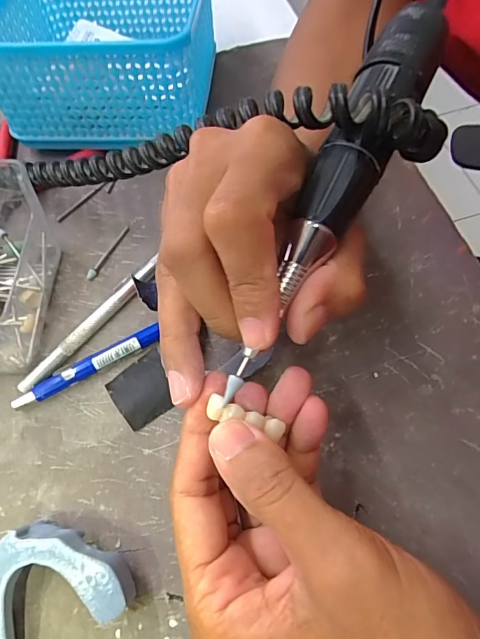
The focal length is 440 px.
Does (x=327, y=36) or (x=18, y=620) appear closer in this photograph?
(x=18, y=620)

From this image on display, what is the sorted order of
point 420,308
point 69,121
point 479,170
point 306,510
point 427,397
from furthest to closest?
point 479,170 > point 69,121 > point 420,308 > point 427,397 > point 306,510

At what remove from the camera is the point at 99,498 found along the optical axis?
7.88 inches

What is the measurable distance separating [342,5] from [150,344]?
24.4cm

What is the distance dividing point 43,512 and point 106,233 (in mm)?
160

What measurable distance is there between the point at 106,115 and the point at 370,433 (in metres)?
0.239

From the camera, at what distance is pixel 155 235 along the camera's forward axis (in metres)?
0.274

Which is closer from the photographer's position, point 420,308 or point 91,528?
point 91,528

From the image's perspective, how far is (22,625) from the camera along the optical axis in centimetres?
17.8

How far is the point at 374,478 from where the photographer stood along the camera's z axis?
0.655 ft

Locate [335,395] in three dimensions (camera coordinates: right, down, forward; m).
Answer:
(0.047, 0.038, 0.219)

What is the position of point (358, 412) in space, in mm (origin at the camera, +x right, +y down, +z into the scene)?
(58, 46, 214)

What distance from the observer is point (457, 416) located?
8.35 inches

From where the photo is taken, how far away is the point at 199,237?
0.144m

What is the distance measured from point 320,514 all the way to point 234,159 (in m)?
0.113

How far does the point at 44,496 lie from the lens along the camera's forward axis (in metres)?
0.201

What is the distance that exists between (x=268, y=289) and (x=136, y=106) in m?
0.187

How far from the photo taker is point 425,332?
0.766 feet

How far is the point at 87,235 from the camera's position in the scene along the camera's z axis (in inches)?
10.75

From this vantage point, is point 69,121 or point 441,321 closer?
point 441,321

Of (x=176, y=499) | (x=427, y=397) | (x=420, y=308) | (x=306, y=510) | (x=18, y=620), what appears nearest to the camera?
(x=306, y=510)

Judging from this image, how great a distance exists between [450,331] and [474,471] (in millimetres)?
71

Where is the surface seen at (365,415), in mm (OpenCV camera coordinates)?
(61, 47, 214)
